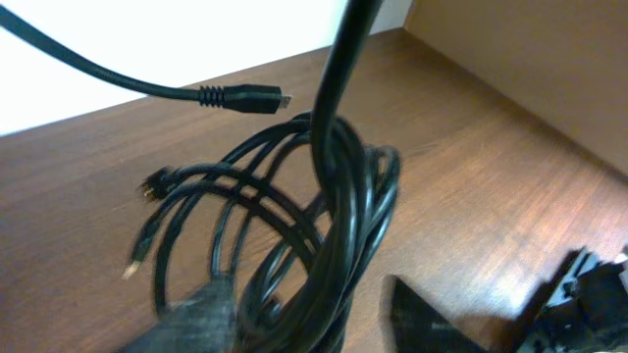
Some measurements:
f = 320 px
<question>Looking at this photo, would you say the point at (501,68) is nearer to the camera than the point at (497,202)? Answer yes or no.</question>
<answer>No.</answer>
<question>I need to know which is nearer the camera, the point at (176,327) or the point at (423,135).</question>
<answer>point at (176,327)</answer>
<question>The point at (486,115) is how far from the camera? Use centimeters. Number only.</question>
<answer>82.7</answer>
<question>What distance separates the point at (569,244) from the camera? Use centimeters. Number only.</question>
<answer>60.8</answer>
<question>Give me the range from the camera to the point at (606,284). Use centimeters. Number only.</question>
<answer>37.5</answer>
